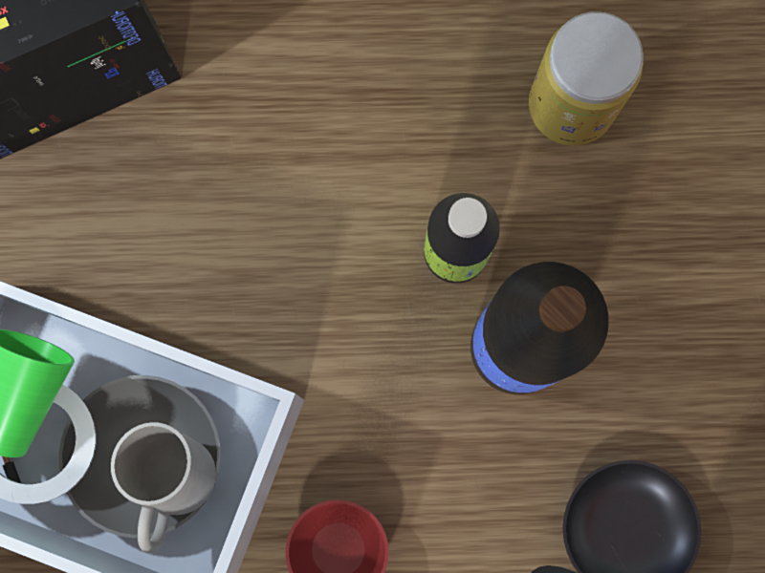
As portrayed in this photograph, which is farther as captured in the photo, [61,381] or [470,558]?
[470,558]

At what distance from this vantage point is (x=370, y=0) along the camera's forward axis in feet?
4.03

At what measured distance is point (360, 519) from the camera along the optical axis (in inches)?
45.30

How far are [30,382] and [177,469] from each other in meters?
0.16

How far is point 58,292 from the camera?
1.19m

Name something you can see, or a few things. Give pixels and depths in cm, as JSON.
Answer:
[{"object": "mug", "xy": [159, 473], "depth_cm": 112.9}, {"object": "plug", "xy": [10, 470], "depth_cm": 115.8}]

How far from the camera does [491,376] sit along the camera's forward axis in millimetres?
1113

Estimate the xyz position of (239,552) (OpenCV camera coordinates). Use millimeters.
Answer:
(-122, 227, 1097)

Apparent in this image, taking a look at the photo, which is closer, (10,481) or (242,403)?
(10,481)

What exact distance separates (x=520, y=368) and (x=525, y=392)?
18.7cm

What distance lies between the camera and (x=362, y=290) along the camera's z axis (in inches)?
46.92

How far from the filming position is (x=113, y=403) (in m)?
1.16

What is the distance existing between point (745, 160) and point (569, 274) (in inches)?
13.93

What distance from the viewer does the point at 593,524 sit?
1159 millimetres

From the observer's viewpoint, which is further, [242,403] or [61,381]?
[242,403]

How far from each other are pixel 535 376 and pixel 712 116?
40.2 centimetres

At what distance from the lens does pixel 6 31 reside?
1.01 meters

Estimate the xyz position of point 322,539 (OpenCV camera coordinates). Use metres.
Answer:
(-0.054, 0.228, 1.158)
